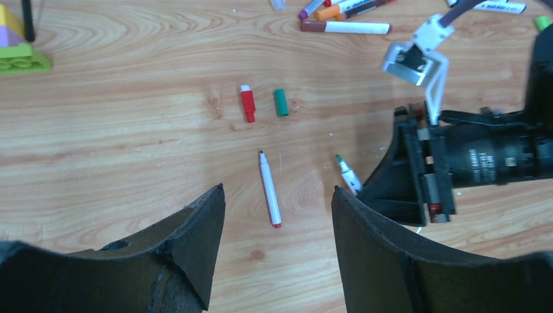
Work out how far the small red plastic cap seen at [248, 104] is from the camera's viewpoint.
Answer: Roughly 30.7 cm
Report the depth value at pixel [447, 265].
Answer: Roughly 4.9 cm
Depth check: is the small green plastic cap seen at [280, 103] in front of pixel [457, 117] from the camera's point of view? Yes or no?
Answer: No
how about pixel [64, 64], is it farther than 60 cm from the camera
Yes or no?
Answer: No
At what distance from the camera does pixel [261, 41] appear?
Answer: Roughly 33.1 cm
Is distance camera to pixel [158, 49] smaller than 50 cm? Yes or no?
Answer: Yes
